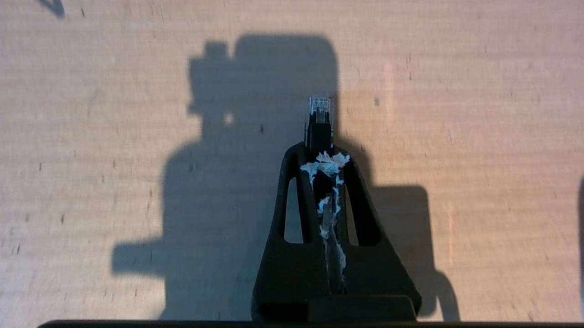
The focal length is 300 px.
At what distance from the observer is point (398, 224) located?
13.5 centimetres

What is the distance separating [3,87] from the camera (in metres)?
0.14

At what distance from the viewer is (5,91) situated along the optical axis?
0.14 metres

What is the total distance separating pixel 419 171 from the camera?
13.8 cm
